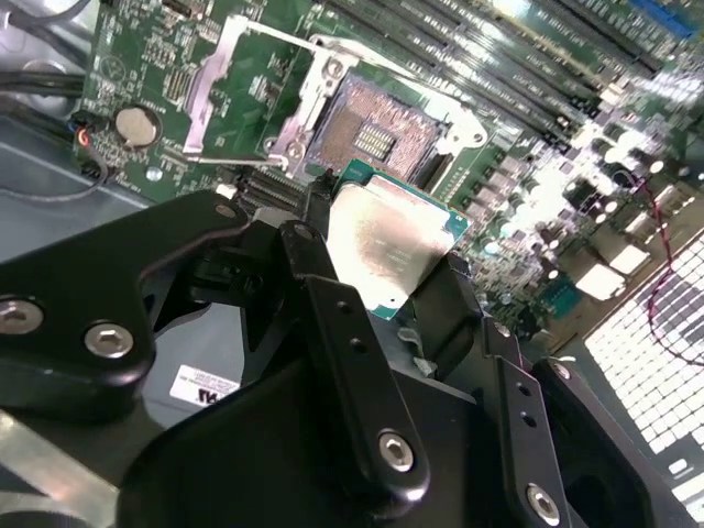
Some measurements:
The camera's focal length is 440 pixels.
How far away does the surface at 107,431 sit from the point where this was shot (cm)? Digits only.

6.1

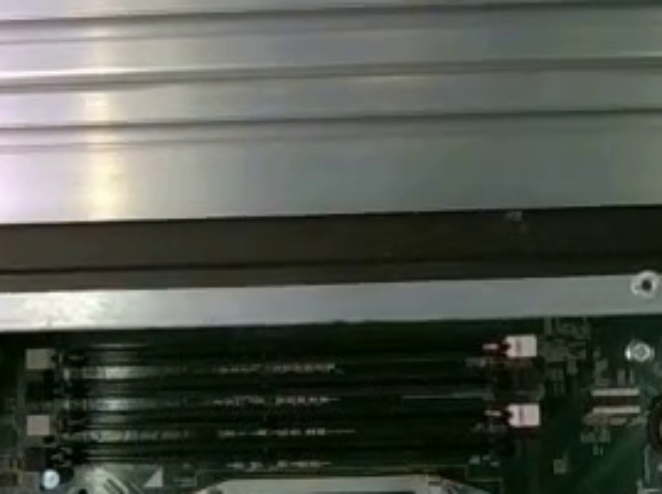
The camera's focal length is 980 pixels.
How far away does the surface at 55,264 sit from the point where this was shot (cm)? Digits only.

16.7

